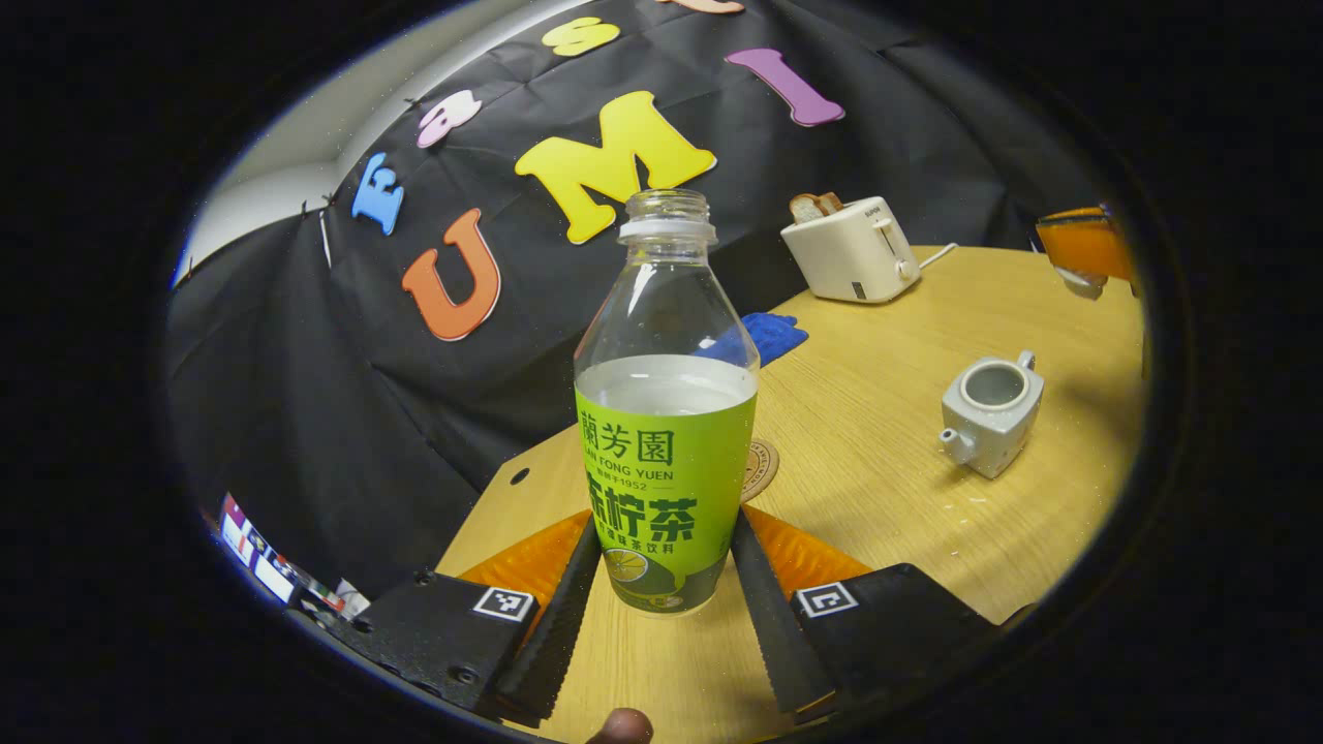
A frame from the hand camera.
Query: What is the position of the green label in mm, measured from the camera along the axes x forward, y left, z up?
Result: (88, -1, -25)
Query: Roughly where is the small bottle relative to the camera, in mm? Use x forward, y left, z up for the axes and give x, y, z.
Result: (87, -2, 8)
